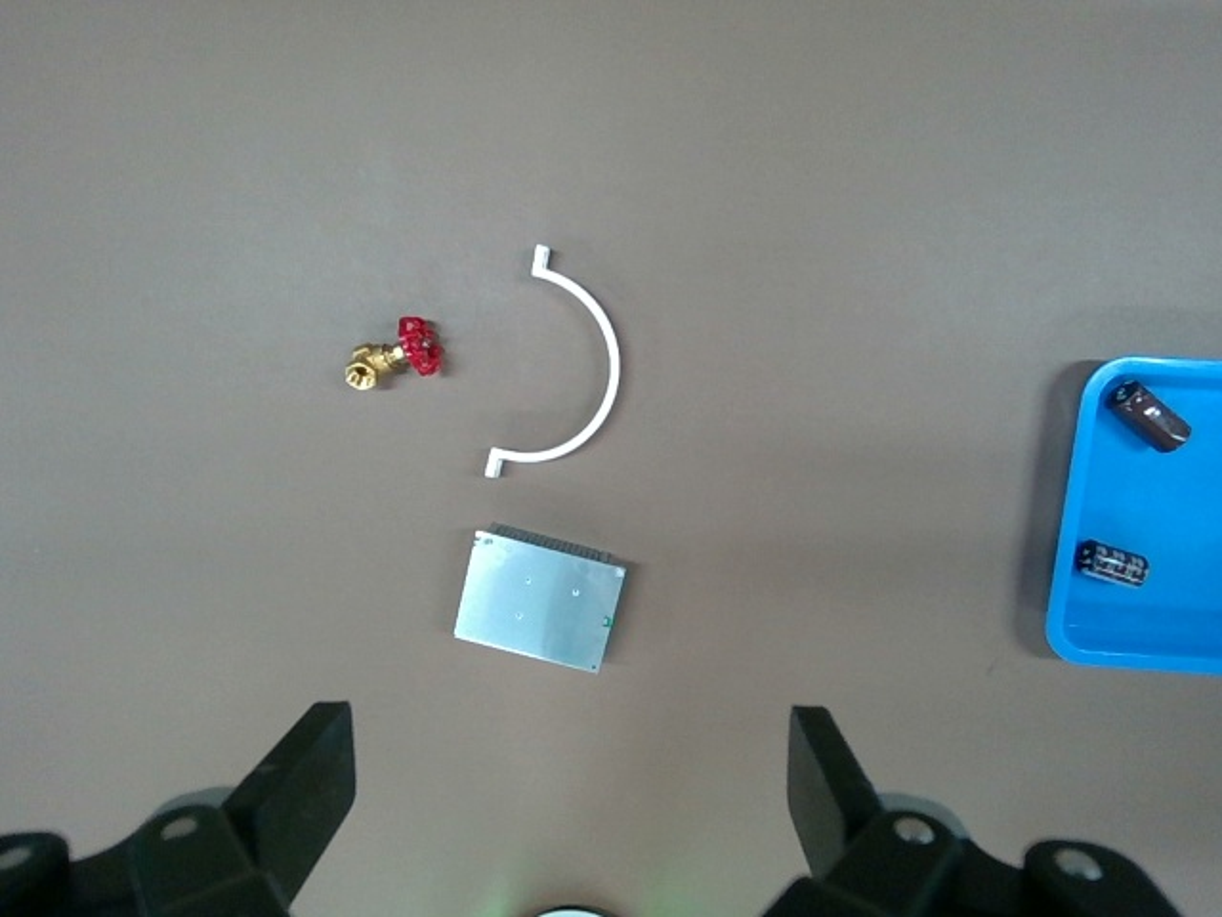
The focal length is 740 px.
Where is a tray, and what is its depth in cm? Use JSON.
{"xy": [1148, 501], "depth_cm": 63.3}
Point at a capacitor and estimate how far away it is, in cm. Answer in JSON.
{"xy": [1114, 564], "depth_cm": 62.1}
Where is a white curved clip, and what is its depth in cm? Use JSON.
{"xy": [499, 457], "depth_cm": 62.6}
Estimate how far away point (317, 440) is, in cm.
65.4
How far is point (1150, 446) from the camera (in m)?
0.62
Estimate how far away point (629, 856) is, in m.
0.70
